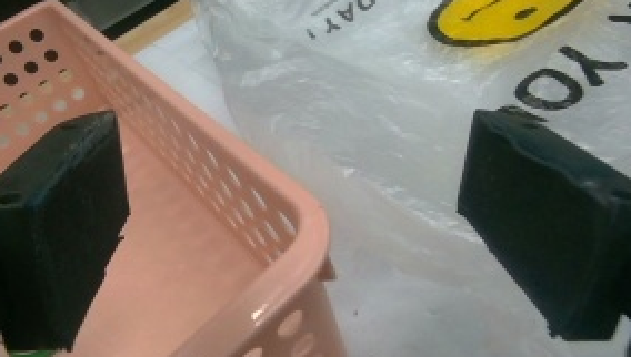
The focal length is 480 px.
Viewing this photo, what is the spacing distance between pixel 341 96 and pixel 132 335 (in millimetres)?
173

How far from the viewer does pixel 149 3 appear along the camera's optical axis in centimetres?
162.9

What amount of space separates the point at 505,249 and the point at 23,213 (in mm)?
87

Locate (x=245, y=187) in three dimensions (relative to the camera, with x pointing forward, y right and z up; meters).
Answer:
(0.152, -0.023, -0.003)

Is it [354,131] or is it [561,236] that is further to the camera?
[354,131]

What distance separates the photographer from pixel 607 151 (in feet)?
0.715

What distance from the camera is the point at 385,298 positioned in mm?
192

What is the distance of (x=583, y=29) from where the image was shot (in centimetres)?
27.9

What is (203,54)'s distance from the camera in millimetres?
365

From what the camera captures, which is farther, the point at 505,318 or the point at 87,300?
the point at 505,318

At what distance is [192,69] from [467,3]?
197 mm

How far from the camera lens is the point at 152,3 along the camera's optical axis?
1.637 meters

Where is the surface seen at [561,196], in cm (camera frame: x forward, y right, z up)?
(8.4, 4.0, -0.3)

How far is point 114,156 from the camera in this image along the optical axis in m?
0.098

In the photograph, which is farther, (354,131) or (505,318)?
(354,131)

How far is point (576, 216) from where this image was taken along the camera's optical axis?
0.267 ft
